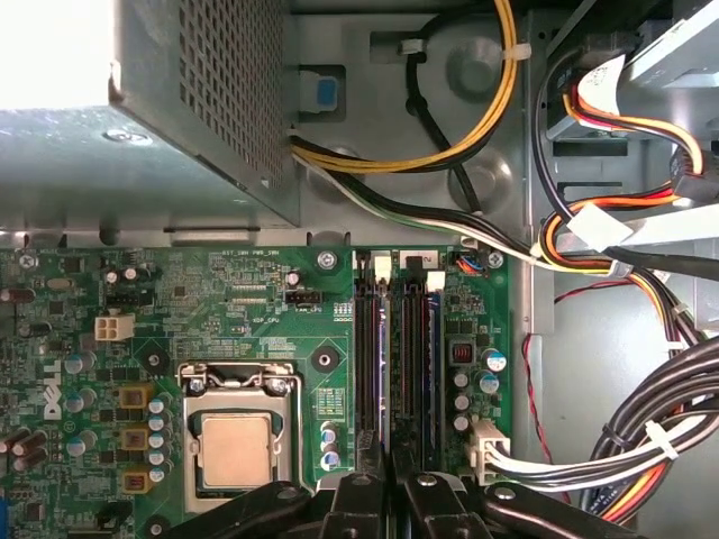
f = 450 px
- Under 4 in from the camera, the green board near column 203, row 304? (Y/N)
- N.
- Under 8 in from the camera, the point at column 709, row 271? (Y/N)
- Y.
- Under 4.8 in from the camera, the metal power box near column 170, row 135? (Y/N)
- Y.
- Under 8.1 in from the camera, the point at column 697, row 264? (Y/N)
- Y.
